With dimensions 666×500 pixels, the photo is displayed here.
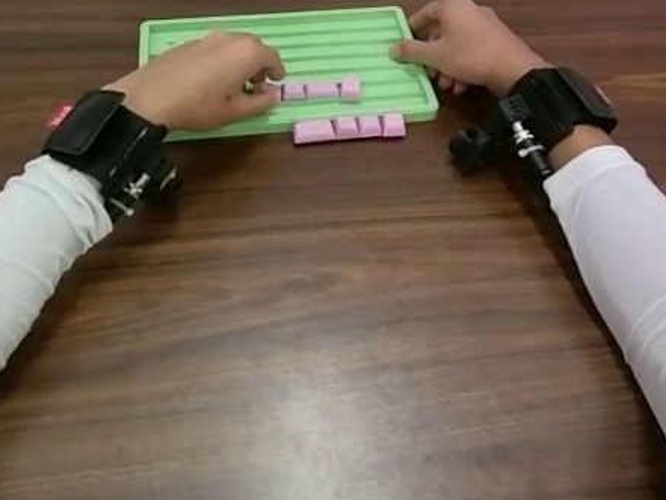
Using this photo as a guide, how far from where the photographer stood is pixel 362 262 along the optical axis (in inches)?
18.69

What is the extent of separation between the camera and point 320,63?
56.5 cm

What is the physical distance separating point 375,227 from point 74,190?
0.20m

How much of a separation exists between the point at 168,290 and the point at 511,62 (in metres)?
0.30

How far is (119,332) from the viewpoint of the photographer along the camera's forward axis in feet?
1.45

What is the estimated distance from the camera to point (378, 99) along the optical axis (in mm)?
547

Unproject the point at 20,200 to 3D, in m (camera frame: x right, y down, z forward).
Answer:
(-0.176, -0.031, 0.391)

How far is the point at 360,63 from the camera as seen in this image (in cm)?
56.6

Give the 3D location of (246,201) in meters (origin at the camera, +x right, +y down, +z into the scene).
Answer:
(-0.063, -0.039, 0.502)

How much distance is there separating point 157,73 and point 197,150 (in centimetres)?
10.0

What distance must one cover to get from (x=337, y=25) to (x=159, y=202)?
0.803 ft

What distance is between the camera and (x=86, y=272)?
0.47m

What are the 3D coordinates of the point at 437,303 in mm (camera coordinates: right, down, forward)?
(68, 38, 463)

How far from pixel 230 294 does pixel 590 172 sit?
24.7cm

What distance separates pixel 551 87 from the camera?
459mm

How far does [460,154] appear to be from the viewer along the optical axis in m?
0.52

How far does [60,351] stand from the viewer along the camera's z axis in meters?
0.43

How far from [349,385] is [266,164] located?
0.19 m
